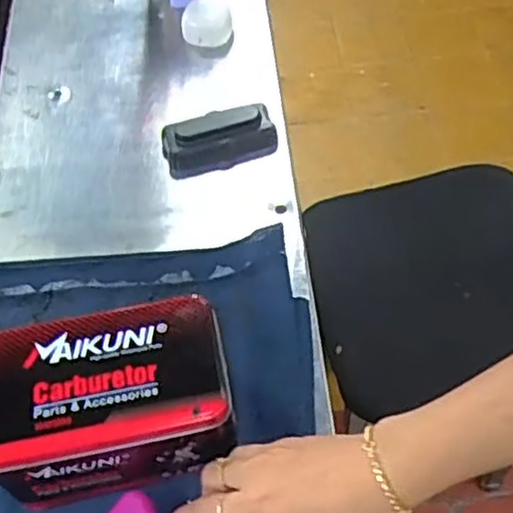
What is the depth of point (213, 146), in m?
0.662
